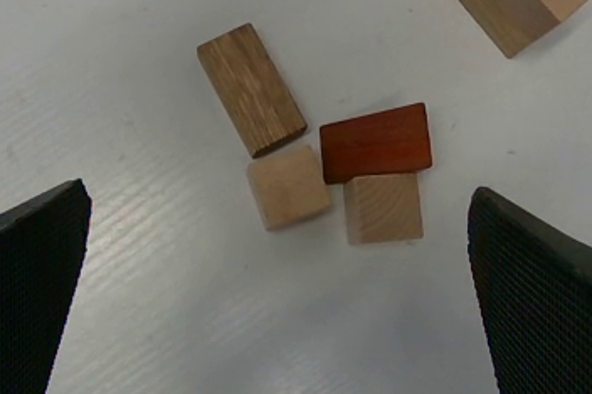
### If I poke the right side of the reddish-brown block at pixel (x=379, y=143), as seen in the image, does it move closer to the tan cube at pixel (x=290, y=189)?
yes

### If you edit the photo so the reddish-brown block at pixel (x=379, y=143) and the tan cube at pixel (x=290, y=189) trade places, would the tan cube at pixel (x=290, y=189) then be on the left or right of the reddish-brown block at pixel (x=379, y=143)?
right

